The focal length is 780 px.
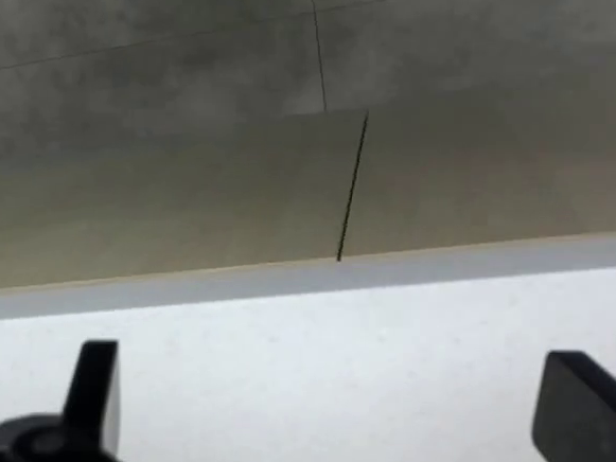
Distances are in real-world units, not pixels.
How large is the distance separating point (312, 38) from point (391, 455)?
91.2cm

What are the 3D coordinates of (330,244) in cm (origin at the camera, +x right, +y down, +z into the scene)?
(1.3, 0.9, 52.2)

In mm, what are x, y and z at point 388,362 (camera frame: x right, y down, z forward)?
(41, 69, 409)

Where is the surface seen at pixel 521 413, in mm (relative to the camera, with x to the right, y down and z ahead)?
(106, 94, 410)

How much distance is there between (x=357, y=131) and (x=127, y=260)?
1.441ft

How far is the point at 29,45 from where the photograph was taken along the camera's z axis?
129.1 centimetres

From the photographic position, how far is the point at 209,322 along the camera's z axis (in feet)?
1.352

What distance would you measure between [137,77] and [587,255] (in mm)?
1015

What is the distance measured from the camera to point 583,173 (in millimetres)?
610

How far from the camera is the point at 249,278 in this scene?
1.411 feet

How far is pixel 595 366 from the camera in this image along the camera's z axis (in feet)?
0.514

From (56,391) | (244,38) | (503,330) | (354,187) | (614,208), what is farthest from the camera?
(244,38)

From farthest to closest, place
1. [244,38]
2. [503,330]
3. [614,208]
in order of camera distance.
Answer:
1. [244,38]
2. [614,208]
3. [503,330]

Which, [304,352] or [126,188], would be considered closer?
[304,352]

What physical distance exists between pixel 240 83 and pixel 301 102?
104 mm

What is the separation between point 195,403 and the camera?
0.428m

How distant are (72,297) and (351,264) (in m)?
0.163

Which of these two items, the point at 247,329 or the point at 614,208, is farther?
the point at 614,208

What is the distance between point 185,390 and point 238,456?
0.163 feet

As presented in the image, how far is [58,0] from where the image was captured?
1.262 meters

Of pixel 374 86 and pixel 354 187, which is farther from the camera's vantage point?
pixel 374 86

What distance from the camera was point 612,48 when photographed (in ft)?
3.943

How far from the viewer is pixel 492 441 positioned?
417mm
